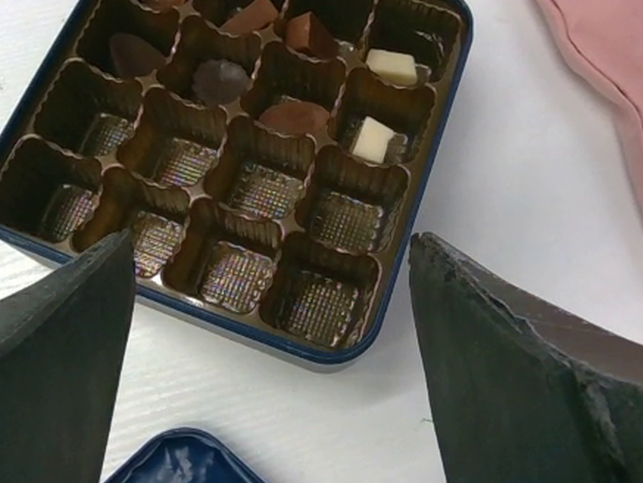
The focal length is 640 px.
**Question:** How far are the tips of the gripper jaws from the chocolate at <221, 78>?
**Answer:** 193 mm away.

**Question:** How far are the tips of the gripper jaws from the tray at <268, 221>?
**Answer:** 125 mm away.

